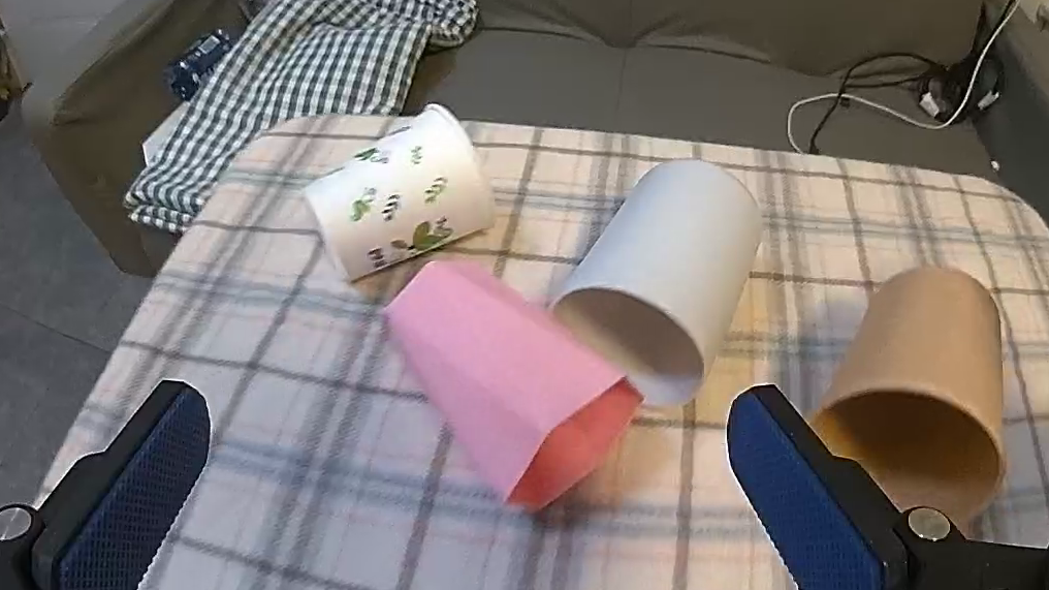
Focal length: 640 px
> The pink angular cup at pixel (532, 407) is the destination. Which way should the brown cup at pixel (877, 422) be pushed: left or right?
left
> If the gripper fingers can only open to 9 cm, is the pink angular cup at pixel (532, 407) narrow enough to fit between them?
yes
